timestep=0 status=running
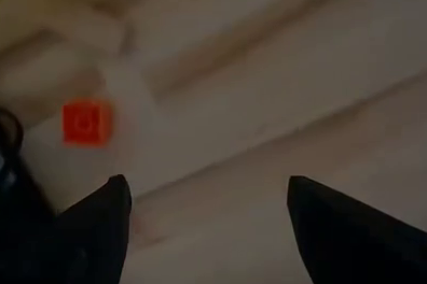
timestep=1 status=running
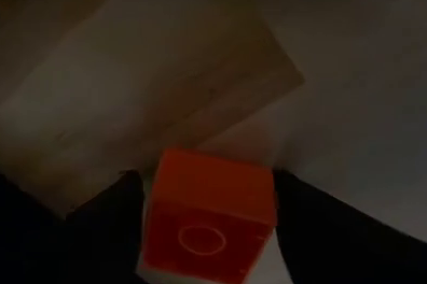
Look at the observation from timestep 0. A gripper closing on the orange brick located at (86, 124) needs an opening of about 3.9 centimeters.
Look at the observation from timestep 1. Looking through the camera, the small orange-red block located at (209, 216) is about 8.8 centimeters away.
